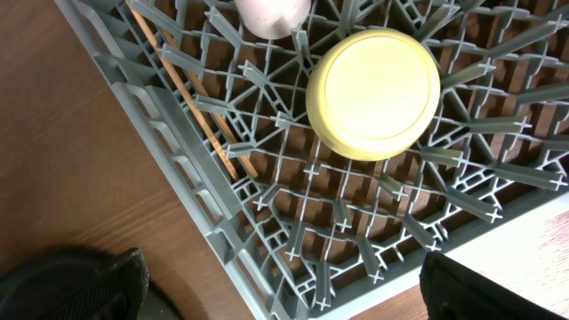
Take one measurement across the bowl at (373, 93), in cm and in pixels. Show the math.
True size ≈ 10.2 cm
Opposite edges: (329, 50), (417, 139)
Apparent size = √((417 − 329)² + (139 − 50)²) = 125 px
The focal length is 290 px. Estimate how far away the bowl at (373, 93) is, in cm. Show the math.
Distance = focal length × true size / apparent size = 290 × 10.2 / 125 = 23.7 cm
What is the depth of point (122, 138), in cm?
37.2
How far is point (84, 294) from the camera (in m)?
0.07
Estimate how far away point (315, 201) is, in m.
0.34
